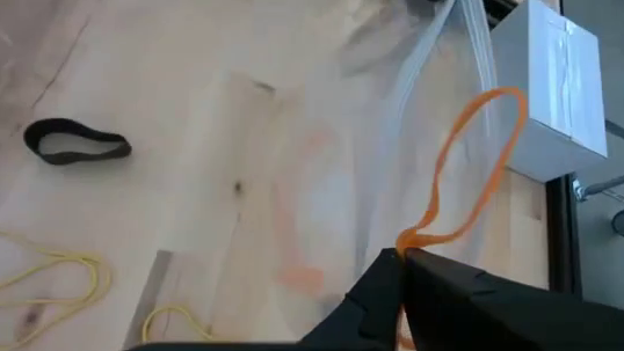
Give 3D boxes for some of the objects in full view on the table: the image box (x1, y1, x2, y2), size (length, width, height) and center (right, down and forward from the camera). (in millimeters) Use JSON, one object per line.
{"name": "black band", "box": [23, 118, 132, 166], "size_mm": [55, 25, 18], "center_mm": [-151, -20, 271]}

